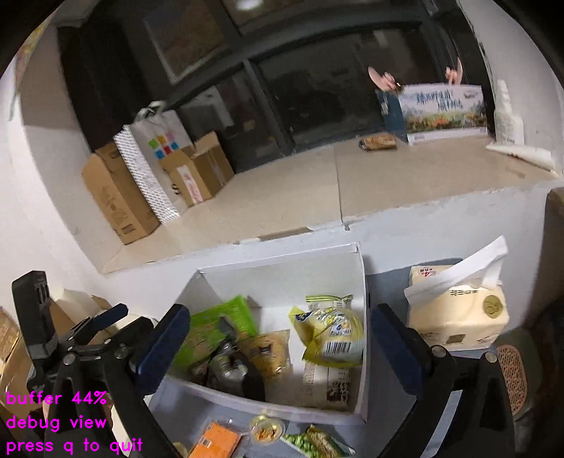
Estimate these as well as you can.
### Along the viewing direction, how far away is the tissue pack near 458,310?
Approximately 16.5 centimeters.

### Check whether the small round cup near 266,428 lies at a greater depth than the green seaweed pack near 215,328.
No.

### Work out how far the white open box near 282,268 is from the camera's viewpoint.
The depth is 32.4 centimeters.

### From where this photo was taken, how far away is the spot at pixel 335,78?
58.4 centimeters, roughly.

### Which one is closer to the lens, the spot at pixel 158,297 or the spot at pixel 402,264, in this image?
Should be the spot at pixel 402,264.

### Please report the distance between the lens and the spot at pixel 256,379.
Close to 22.9 centimeters.

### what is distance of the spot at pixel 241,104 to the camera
Roughly 71.1 centimeters from the viewpoint.

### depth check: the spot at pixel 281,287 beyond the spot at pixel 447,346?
Yes.

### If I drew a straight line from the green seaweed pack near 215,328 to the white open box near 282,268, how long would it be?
It comes to 14.1 centimeters.

